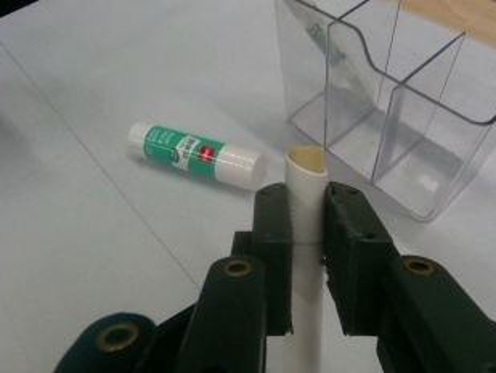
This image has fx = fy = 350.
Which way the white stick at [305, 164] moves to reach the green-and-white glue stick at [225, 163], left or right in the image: left.
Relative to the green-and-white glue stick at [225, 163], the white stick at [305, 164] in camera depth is closer.
